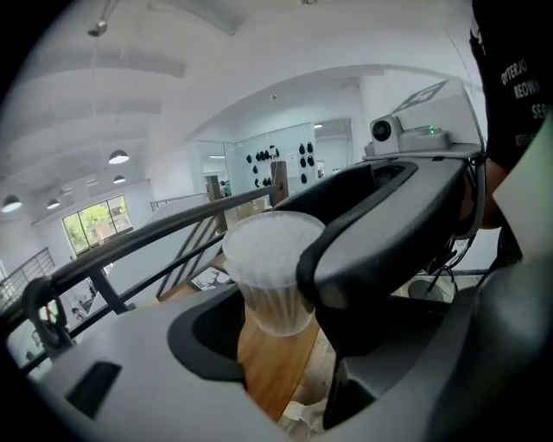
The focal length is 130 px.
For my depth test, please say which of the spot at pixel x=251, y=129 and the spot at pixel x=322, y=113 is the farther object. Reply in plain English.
The spot at pixel x=251, y=129 is further away.
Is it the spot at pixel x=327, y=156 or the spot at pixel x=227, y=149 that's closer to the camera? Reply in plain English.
The spot at pixel x=227, y=149 is the nearer one.
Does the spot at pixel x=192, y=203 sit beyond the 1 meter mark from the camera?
yes
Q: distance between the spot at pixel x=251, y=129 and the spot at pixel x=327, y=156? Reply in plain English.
Approximately 4.11 meters.
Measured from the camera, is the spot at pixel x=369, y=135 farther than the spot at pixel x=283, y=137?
no
